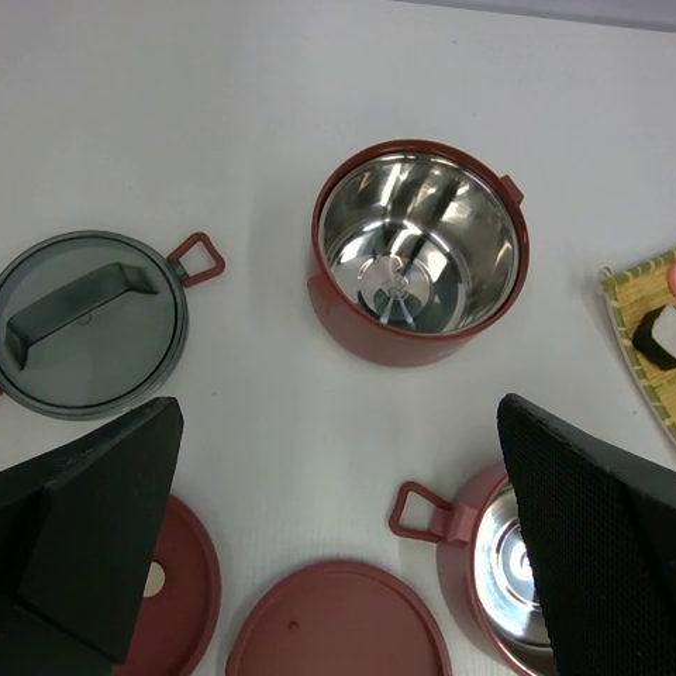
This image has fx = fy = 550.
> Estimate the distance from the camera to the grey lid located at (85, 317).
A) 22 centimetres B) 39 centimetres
B) 39 centimetres
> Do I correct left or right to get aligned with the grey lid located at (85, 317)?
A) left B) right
A) left
